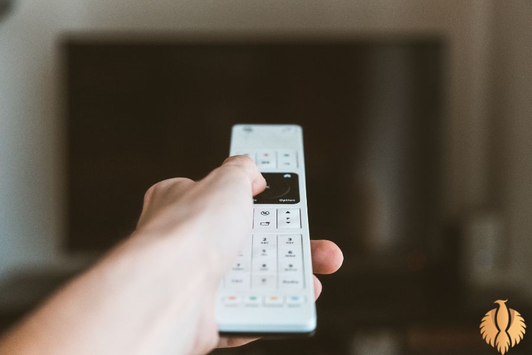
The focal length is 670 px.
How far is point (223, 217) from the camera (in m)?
0.328
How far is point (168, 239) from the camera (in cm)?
30.3
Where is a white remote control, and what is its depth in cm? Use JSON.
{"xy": [272, 241], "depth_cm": 36.3}
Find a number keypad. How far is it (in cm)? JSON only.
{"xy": [268, 264], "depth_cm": 34.9}
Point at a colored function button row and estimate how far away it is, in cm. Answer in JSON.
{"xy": [263, 300], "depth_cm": 33.0}
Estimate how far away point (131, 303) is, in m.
0.288
